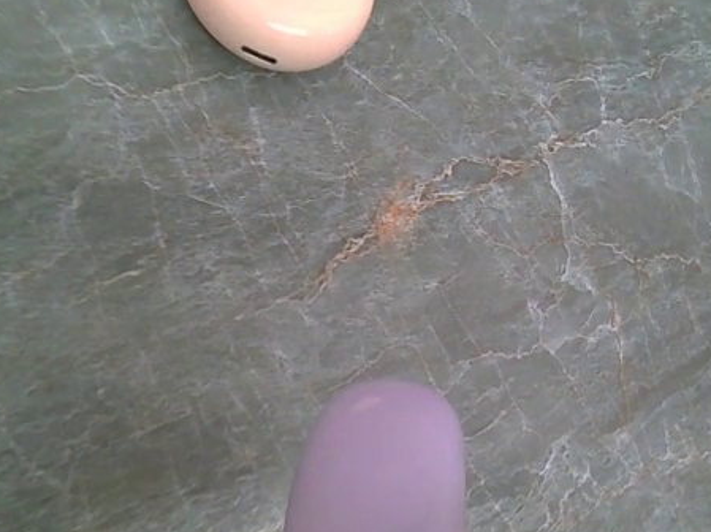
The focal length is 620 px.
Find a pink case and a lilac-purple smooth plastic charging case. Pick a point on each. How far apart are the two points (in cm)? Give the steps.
Pink case: pixel (281, 13), depth ≈ 14.5 cm
Lilac-purple smooth plastic charging case: pixel (372, 497), depth ≈ 6.1 cm
Difference across the image ≈ 9.5 cm
Depth difference = 14.5 - 6.1 = 8.4 cm
Distance = sqrt(difference across the image^2 + depth difference^2) = sqrt(9.5^2 + 8.4^2) = 12.7 cm
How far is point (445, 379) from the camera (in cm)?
17.4
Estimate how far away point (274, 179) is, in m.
0.159
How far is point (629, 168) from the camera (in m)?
0.216
